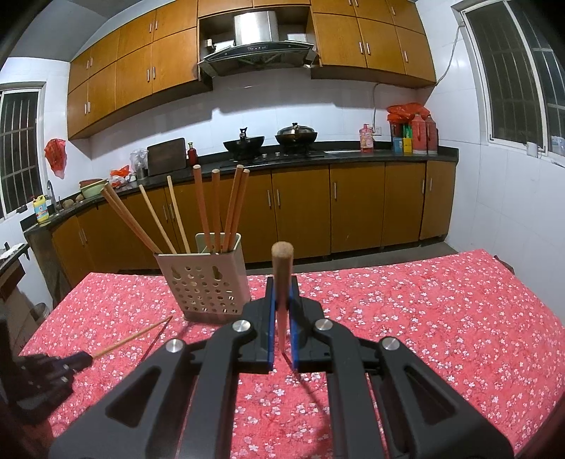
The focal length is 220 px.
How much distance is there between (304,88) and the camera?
162.8 cm

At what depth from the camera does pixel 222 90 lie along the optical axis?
1.605 m

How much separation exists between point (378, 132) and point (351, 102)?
38.6cm

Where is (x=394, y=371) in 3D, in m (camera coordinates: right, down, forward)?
(0.037, 0.046, 0.053)

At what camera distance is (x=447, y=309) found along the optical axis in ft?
0.962

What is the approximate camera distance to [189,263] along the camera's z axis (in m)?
0.288

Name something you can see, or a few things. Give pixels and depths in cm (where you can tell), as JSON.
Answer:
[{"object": "red floral tablecloth", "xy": [424, 318], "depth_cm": 29.4}, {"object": "perforated metal utensil holder", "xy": [205, 282], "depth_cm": 31.0}, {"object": "window", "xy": [512, 71]}, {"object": "reddish-brown chopstick", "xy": [283, 268]}]

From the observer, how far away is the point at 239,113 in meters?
1.697

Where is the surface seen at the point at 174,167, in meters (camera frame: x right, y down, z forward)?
(-1.000, -0.587, 1.784)

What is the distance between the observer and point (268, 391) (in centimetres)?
22.2

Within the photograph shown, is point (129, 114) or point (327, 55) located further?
point (129, 114)

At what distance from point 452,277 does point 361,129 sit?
1739 mm

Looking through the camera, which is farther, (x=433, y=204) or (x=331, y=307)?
(x=433, y=204)

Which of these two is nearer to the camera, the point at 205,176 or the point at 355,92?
the point at 205,176

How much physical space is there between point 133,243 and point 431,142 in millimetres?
2734

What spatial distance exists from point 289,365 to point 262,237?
4.241ft

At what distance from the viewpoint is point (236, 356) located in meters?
0.067

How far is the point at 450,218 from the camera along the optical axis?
1536mm
